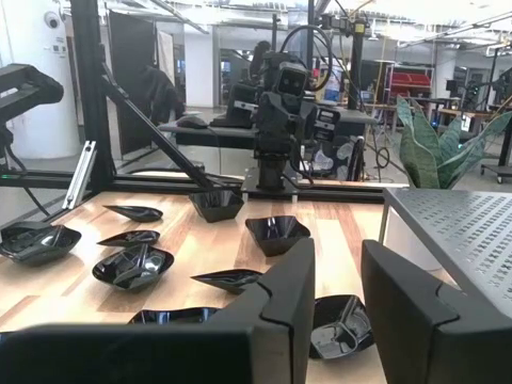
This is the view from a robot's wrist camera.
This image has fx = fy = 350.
1. Would you say the dark plate at (273, 241) is less than 50 centimetres from the gripper's fingertips?
Yep.
2. Would you say the small black plate at (230, 281) is less than 70 centimetres from the gripper's fingertips?
Yep.
